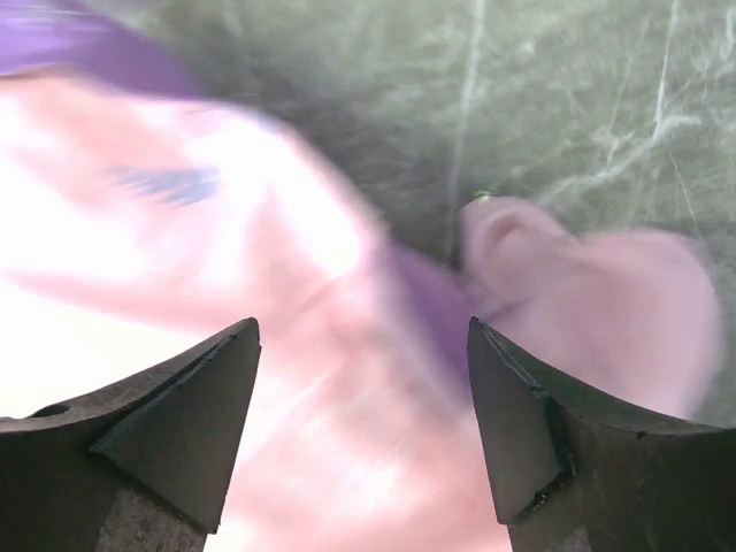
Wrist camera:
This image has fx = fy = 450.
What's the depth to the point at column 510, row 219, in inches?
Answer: Roughly 11.8 in.
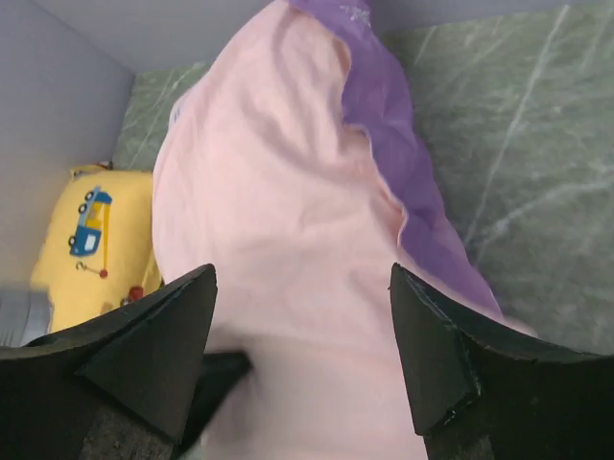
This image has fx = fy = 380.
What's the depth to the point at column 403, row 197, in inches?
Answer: Roughly 11.2 in.
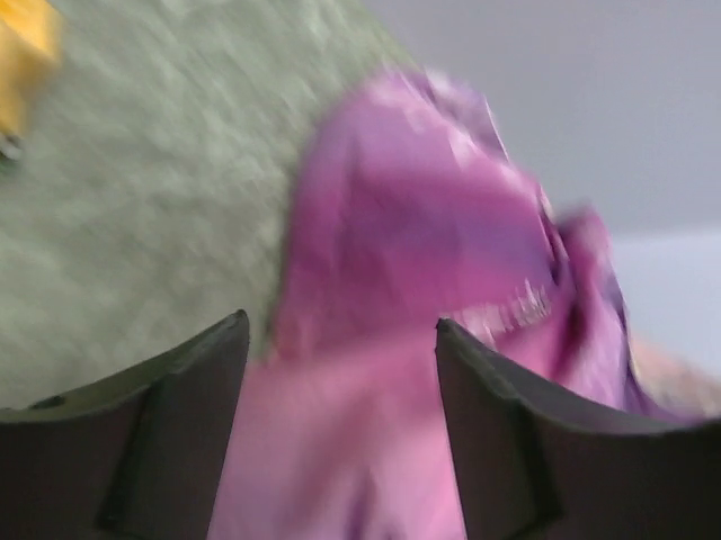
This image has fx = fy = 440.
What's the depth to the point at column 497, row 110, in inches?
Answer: Roughly 23.2 in.
